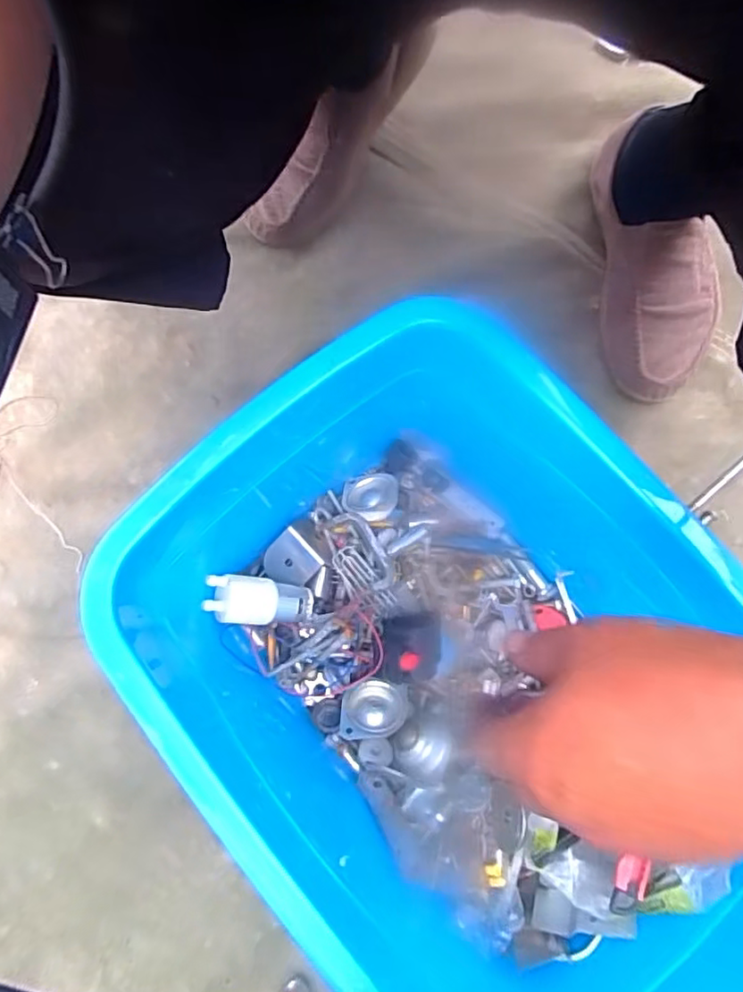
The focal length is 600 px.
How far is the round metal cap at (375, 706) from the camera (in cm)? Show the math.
Endpoints: (340, 709), (411, 709)
Real size: about 5.5 cm
Apparent size = 411 - 340 = 71 px
Distance = focal length * real size / apparent size = 600 * 5.5 / 71 = 46.5 cm
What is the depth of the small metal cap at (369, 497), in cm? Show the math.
Endpoints: (341, 497), (398, 497)
Real size: about 4.8 cm
Apparent size = 398 - 341 = 57 px
Distance = focal length * real size / apparent size = 600 * 4.8 / 57 = 50.5 cm
